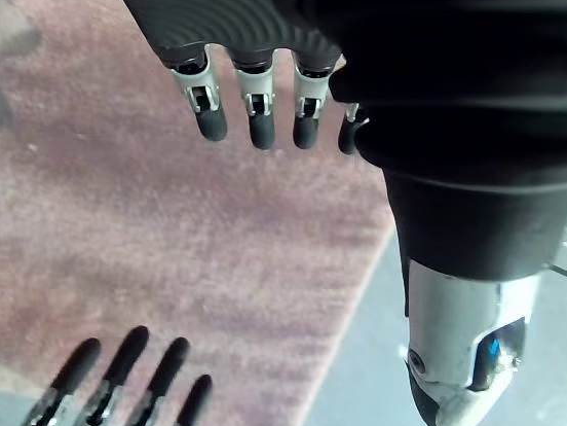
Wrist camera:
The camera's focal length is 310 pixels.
> What's the camera's distance to point column 492, row 304?
A. 0.190 m
B. 0.120 m
C. 0.301 m
D. 0.076 m
D
> Give the depth of point column 403, row 177 relative to the camera.
A. 0.108 m
B. 0.071 m
C. 0.163 m
D. 0.246 m
B
> What's the range from the camera to point column 460, row 400?
A. 0.090 m
B. 0.059 m
A
> In this picture, how far from the camera is point column 171, row 2?
A. 0.075 m
B. 0.145 m
A
> What depth would a depth sensor at the camera report for point column 502, row 191?
A. 0.100 m
B. 0.061 m
B
